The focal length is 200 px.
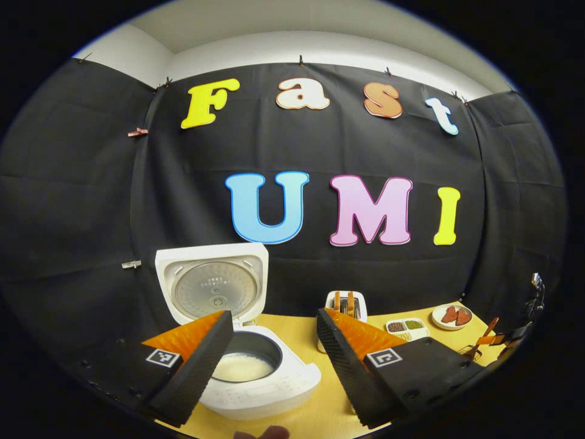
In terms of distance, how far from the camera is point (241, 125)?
2.413ft

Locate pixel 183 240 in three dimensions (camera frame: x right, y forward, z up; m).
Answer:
(-0.480, 0.757, -0.105)

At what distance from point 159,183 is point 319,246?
2.567 feet

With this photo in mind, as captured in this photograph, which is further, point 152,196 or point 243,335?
point 152,196

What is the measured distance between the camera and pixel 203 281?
0.36 m

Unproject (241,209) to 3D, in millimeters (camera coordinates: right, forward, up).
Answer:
(-201, 751, 46)

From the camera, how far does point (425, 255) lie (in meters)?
0.74

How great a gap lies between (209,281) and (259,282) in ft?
0.38

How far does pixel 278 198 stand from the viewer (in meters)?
0.75

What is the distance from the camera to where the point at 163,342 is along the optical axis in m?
0.07

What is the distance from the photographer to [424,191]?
0.72 m

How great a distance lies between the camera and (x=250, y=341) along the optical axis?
400mm

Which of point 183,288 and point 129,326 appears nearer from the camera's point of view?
point 183,288

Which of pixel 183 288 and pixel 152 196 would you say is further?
pixel 152 196

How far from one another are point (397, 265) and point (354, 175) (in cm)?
47.1

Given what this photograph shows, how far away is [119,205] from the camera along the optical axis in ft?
2.12

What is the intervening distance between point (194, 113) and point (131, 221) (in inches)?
26.55
